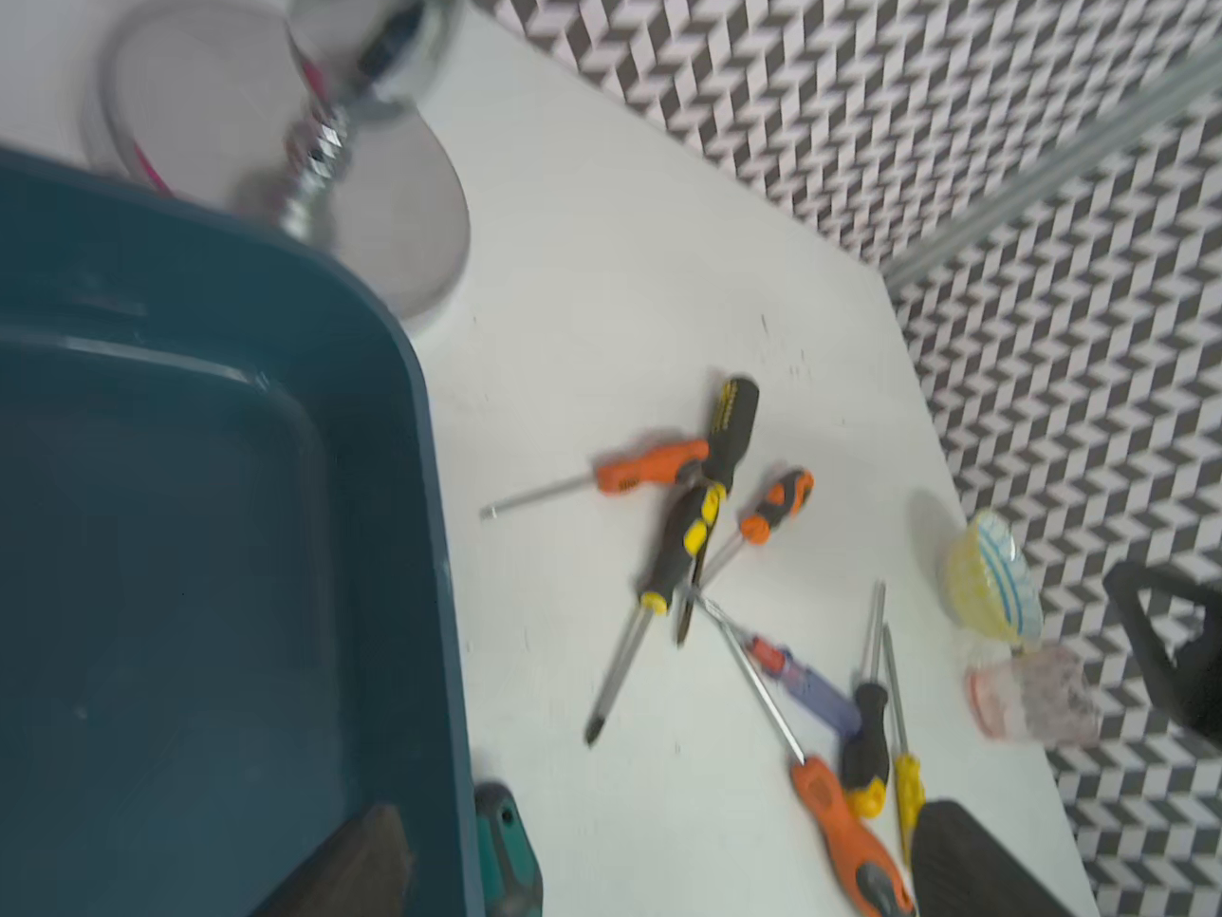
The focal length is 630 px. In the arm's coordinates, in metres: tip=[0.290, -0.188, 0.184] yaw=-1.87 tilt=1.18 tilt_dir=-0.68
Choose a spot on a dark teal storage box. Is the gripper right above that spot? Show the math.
Dark teal storage box: at (58, 537)
Going straight down, the gripper lands at: (276, 853)
Offset right in the picture ~ -0.083 m
Offset up in the picture ~ 0.075 m
Picture right, in the arm's axes = (cos(yaw), sin(yaw)) = (cos(-1.87), sin(-1.87)) = (-0.295, -0.956)
Picture up, in the arm's axes = (-sin(yaw), cos(yaw)) = (0.956, -0.295)
Move = offset right * picture right + offset up * picture up = -0.083 * (-0.295, -0.956) + 0.075 * (0.956, -0.295) = (0.096, 0.057) m
Target = tip + move = (0.290, -0.188) + (0.096, 0.057) = (0.386, -0.131) m
Distance to move = sqrt(0.096**2 + 0.057**2) = 0.112 m
Lined up (within 0.02 m)? 0.112 >= 0.02, so no
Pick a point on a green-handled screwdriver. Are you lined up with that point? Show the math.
Green-handled screwdriver: at (511, 871)
Going straight down, the gripper lands at: (276, 853)
Offset right in the picture ~ 0.071 m
Offset up in the picture ~ -0.004 m
Picture right, in the arm's axes = (cos(yaw), sin(yaw)) = (cos(-1.87), sin(-1.87)) = (-0.295, -0.956)
Picture up, in the arm's axes = (-sin(yaw), cos(yaw)) = (0.956, -0.295)
Move = offset right * picture right + offset up * picture up = 0.071 * (-0.295, -0.956) + (-0.004) * (0.956, -0.295) = (-0.025, -0.067) m
Target = tip + move = (0.290, -0.188) + (-0.025, -0.067) = (0.265, -0.255) m
Distance to move = sqrt((-0.025)**2 + (-0.067)**2) = 0.072 m
Lined up (within 0.02 m)? 0.072 >= 0.02, so no
